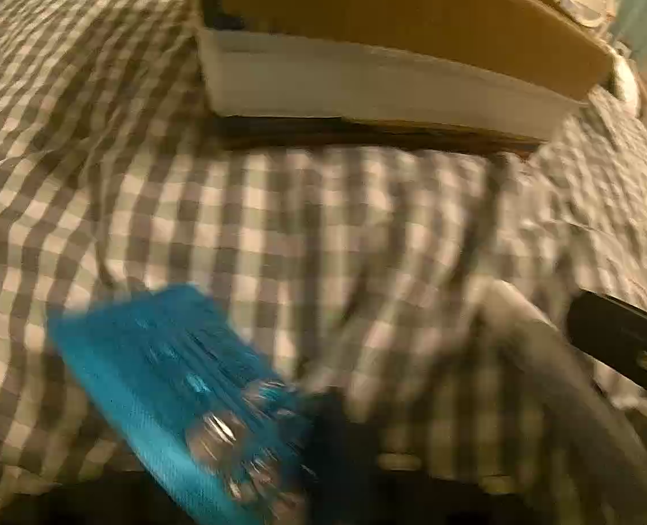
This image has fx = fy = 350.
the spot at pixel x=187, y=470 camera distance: 68 mm
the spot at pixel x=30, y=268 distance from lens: 107 mm
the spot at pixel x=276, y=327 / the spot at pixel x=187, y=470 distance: 68 mm
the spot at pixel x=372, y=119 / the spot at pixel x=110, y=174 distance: 124 mm
